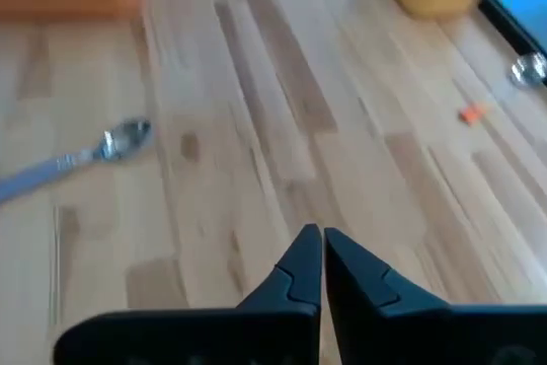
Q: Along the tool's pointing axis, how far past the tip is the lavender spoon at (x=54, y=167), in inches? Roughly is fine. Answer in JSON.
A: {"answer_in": 7}
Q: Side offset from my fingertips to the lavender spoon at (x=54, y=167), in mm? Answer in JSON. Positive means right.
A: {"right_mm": -222}
